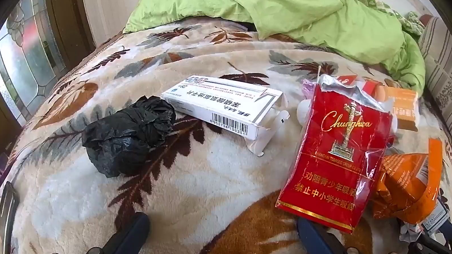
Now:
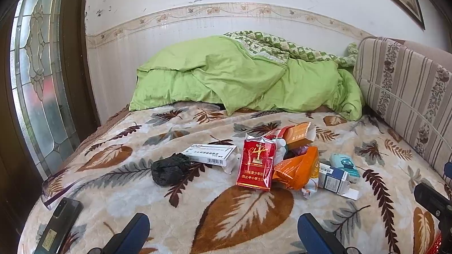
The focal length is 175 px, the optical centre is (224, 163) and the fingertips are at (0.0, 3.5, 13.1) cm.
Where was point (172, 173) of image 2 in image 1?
[116, 156]
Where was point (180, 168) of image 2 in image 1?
[139, 139]
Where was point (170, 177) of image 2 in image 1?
[114, 164]
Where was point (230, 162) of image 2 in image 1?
[266, 130]
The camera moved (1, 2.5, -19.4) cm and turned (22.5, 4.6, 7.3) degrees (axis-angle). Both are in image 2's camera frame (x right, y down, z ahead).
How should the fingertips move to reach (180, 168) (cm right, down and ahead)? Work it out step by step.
Match in image 1: (139, 139)
Lens distortion: small
Corrected for the turn = (139, 139) rotated by (-22.5, -4.6, -7.3) degrees = (119, 222)
Parallax in x = 119 − 180 = -61 px
Pixels from centre = 119 − 224 = -105 px
Depth = (focal length × move right − pixels from centre × move ahead) ÷ parallax = (175 × 1 − (-105) × (-19.4)) ÷ (-61) = (175 − 2037) ÷ (-61) = -1862 ÷ (-61) = 30.5 cm
Right of the camera ≈ -7.9 cm
Down from the camera ≈ 0.8 cm
Offset = (right, down, depth) − fingertips = (-7.9, 0.8, 30.5) − (0.0, 3.5, 13.1) = (-7.9, -2.7, 17.4) cm
Between the fingers? no
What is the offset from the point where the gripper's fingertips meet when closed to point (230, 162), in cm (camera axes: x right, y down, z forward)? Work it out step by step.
Match in image 1: (266, 130)
Lens distortion: small
Corrected for the turn = (266, 130) rotated by (-22.5, -4.6, -7.3) degrees = (251, 195)
Parallax in y = 195 − 162 = 33 px
Pixels from centre = 195 − 163 = 32 px
Depth = (focal length × move down − pixels from centre × move ahead) ÷ parallax = (175 × 2.5 − 32 × (-19.4)) ÷ 33 = (437.5 − (-620.8)) ÷ 33 = 1058.3 ÷ 33 = 32.1 cm
Right of the camera ≈ 1.2 cm
Down from the camera ≈ -0.3 cm
Offset = (right, down, depth) − fingertips = (1.2, -0.3, 32.1) − (0.0, 3.5, 13.1) = (1.2, -3.8, 19.0) cm
Between the fingers? no
